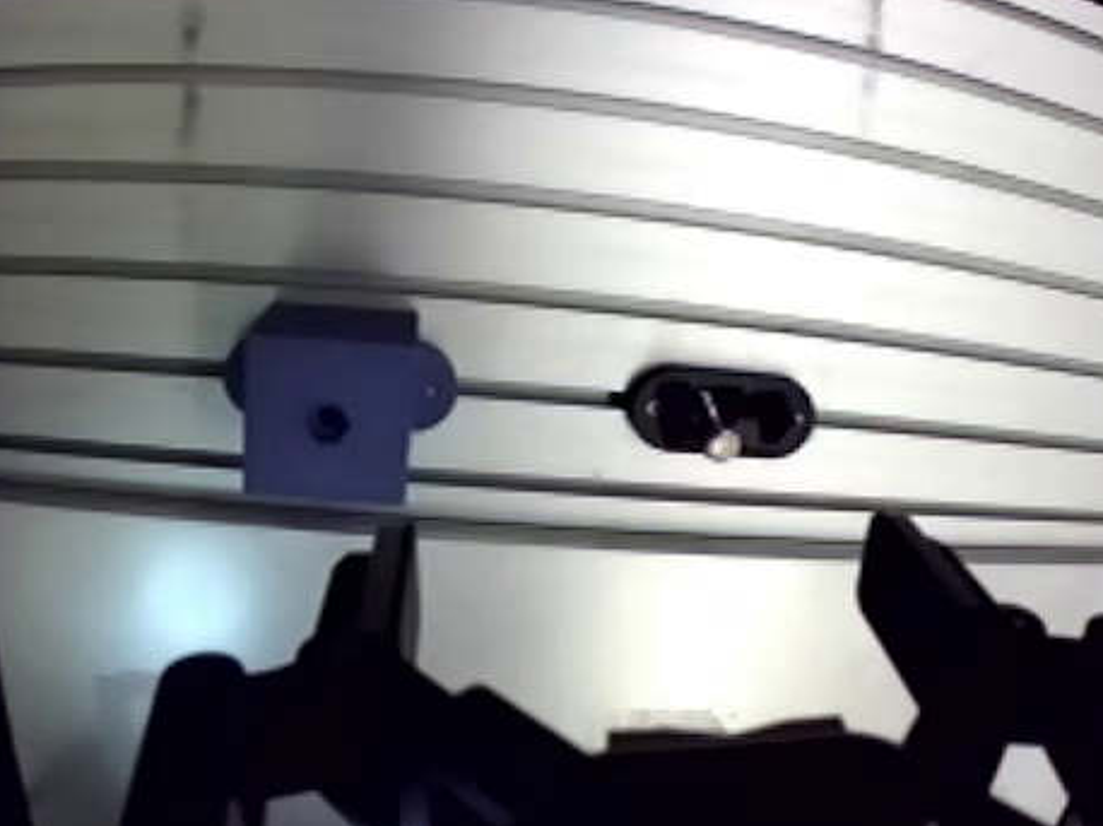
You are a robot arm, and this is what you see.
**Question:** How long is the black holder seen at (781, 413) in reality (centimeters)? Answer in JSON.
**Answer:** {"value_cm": 11.1}

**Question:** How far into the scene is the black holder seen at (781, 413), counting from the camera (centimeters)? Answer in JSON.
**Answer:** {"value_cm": 45.8}

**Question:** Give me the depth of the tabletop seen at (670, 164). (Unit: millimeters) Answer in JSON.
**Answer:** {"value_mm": 442}

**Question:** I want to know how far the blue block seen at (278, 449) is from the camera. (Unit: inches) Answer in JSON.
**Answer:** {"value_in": 16.0}

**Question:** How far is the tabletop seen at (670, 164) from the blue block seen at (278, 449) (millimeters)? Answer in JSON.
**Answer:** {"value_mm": 235}

